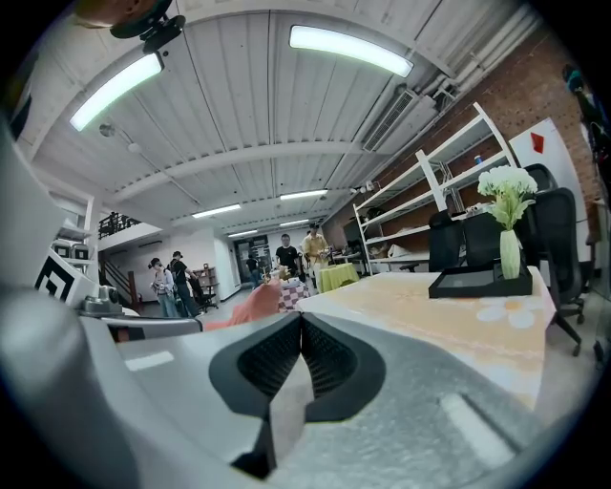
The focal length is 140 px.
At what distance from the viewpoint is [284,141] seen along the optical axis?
211.8cm

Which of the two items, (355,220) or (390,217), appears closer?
(390,217)

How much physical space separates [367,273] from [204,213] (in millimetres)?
4504

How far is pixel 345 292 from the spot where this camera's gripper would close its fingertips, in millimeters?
647

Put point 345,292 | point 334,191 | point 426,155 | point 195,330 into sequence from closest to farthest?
point 195,330 < point 345,292 < point 426,155 < point 334,191

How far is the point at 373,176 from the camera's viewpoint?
3.193 m

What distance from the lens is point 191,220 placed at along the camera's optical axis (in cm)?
366.9

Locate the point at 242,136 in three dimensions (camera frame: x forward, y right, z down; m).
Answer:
(1.780, -0.888, -1.552)

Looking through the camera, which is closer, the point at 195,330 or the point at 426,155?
the point at 195,330

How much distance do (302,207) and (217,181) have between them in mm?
3139

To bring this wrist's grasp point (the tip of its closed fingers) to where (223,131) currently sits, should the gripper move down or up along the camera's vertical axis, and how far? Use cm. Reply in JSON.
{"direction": "up", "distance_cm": 158.1}

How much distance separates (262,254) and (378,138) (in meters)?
4.756

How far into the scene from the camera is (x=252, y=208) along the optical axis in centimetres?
437.6

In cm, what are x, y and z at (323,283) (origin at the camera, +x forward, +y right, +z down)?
(230.6, 35.4, 71.1)

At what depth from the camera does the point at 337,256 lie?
4.934m

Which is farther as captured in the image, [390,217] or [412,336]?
[390,217]

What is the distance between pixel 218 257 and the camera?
16.133ft

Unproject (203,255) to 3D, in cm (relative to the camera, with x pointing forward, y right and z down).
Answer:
(463.8, -355.9, 55.6)

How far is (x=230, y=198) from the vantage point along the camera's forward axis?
11.443 feet

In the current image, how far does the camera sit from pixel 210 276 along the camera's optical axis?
4.571m

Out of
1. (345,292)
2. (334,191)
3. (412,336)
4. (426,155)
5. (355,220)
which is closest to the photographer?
(412,336)

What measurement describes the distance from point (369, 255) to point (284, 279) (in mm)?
2193

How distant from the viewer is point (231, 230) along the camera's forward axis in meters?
5.159

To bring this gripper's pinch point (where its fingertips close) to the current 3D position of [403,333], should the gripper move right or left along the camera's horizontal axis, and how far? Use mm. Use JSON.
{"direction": "right", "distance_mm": 231}

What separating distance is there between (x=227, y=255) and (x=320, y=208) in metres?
4.283

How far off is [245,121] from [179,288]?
10.994ft

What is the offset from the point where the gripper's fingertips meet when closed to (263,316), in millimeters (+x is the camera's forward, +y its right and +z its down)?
(943, -302, 557)
